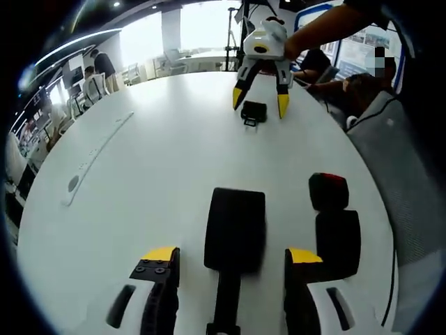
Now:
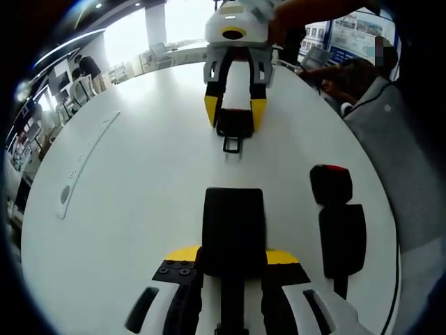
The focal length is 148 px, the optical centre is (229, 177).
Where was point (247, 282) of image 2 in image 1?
[244, 278]
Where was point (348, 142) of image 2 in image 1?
[349, 154]
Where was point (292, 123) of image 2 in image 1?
[296, 134]
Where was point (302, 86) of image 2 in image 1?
[309, 99]
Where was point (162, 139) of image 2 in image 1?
[173, 141]
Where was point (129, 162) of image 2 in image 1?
[140, 160]
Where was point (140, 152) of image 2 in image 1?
[152, 152]
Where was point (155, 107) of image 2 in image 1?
[167, 112]
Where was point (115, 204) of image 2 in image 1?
[124, 197]
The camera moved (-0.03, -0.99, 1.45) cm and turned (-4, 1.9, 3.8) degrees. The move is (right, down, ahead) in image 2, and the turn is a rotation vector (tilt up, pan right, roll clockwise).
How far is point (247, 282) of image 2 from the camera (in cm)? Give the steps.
Same point in image 1: (244, 278)
Lens distortion: too large to triangulate
Depth ≈ 11.2 cm
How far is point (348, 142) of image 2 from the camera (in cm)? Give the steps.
Same point in image 1: (349, 154)
Lens distortion: too large to triangulate
Depth ≈ 22.7 cm
